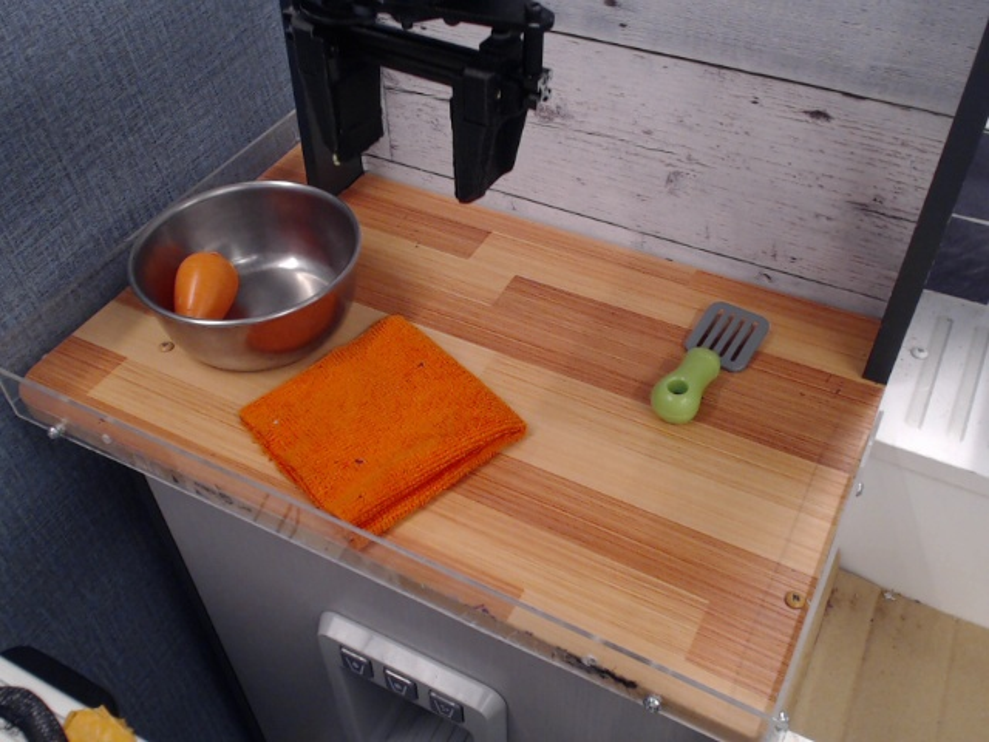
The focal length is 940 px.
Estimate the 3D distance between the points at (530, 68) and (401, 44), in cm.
4.9
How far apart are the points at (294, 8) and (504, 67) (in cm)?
8.5
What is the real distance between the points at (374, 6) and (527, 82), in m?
0.054
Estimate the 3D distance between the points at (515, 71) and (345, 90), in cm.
7.0
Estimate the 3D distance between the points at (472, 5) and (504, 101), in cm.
3.1
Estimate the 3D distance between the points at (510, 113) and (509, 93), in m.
0.023
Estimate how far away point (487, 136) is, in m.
0.307
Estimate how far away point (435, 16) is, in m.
0.292
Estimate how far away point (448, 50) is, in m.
0.311
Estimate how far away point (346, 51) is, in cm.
32.6
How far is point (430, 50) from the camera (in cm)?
31.1
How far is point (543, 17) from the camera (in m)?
0.286
